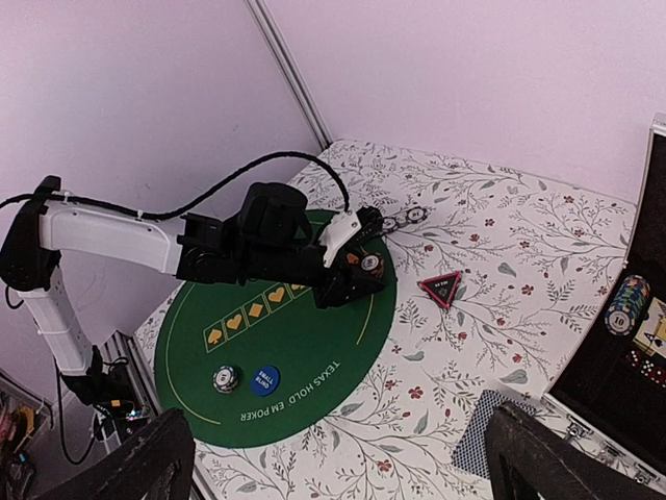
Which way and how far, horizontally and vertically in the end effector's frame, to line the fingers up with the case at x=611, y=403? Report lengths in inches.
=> 11.5 inches right / 7.0 inches down
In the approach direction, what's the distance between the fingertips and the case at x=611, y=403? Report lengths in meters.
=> 0.112 meters
